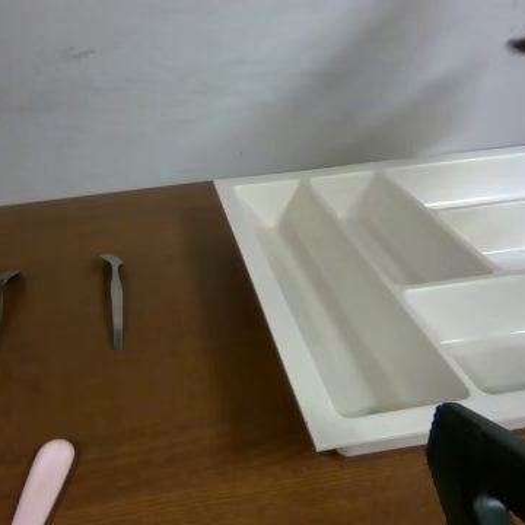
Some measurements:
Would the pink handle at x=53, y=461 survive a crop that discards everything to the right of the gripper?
Yes
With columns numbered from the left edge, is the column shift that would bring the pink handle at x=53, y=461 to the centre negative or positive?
Positive
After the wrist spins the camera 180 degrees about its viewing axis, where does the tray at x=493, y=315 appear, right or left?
Left
